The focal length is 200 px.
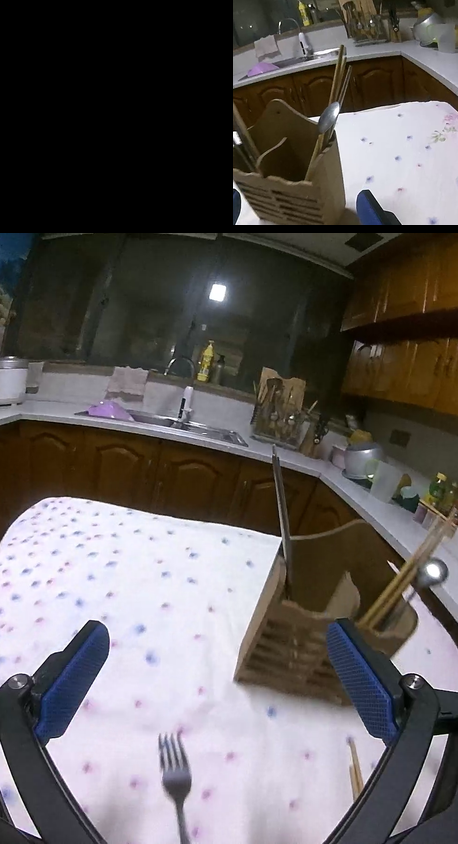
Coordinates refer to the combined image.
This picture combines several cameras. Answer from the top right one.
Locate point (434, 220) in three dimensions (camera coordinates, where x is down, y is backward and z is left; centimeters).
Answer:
(14.5, -23.5, -13.9)

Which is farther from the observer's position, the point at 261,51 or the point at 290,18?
the point at 261,51

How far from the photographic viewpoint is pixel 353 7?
1365 mm

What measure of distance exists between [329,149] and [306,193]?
0.176ft

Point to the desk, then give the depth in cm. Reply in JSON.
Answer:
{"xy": [437, 192], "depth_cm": 27.9}

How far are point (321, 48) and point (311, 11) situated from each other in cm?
36.0

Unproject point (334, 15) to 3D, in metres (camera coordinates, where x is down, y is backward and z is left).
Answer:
(-0.888, -1.663, 0.053)

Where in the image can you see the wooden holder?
[293,176]

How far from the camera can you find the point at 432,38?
3.386 ft

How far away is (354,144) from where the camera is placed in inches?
17.09

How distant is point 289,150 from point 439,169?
267 mm

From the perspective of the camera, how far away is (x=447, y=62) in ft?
2.52

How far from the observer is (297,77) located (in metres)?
1.23

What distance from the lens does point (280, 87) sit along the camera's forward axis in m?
1.26

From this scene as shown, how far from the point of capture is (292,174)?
0.828 feet

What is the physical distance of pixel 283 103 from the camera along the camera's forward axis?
0.767 ft

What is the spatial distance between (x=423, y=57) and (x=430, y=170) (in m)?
0.74

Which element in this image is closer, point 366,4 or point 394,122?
point 394,122

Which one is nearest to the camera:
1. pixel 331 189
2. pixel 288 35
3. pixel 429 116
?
pixel 331 189
